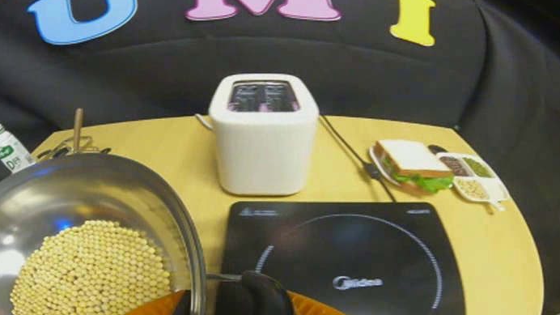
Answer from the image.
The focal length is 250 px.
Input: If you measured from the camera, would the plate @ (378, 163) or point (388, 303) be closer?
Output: point (388, 303)
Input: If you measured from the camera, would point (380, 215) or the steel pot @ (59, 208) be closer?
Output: steel pot @ (59, 208)
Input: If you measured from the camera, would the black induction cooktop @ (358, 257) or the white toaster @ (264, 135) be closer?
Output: black induction cooktop
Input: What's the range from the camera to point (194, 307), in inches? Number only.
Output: 3.8
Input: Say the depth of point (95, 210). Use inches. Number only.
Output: 7.0
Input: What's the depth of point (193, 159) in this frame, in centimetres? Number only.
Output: 44.0
